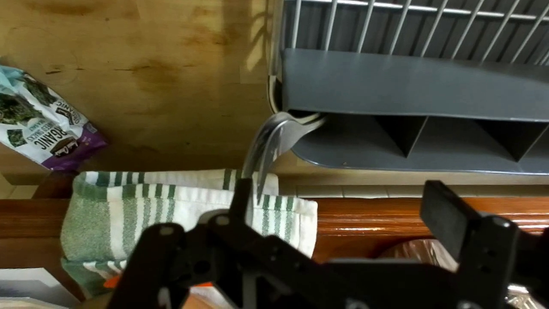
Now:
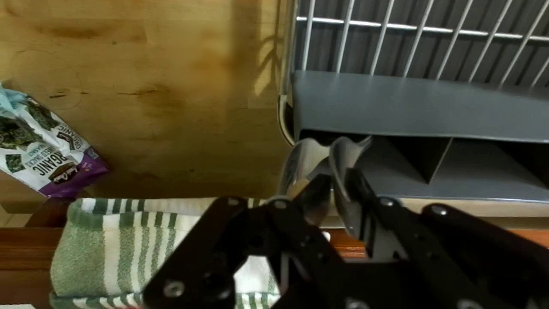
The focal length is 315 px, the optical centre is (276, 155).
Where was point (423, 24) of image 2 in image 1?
[409, 3]
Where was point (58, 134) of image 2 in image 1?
[57, 110]
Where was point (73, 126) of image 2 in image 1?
[70, 102]
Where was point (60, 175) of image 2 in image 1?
[61, 149]
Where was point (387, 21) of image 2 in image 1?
[374, 0]
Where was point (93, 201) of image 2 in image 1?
[96, 174]
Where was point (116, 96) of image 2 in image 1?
[111, 72]
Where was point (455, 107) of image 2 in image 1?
[434, 86]
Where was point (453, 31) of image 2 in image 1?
[437, 9]
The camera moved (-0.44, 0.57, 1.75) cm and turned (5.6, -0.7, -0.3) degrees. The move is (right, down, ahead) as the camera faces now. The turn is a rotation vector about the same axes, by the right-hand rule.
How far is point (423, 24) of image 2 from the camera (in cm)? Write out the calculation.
Match in image 1: (409, 3)
Lens distortion: small
With the camera's turn undone = (409, 3) rotated by (-5.6, 0.7, 0.3) degrees = (409, 39)
Disparity in y = 39 - 24 = 15 px
Pixels from centre = 39 - 155 = -116 px
Depth = (focal length * move down - pixels from centre * move ahead) / disparity = (315 * 0.57 - (-116) * 1.75) / 15 = (179.55 - (-203)) / 15 = 382.55 / 15 = 25.5 cm
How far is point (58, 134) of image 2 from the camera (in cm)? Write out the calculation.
Match in image 1: (57, 110)
Lens distortion: small
With the camera's turn undone = (57, 110) rotated by (-5.6, 0.7, 0.3) degrees = (65, 140)
Disparity in x = 65 - 58 = 7 px, too small to triangulate
Depth: about 34.1 cm
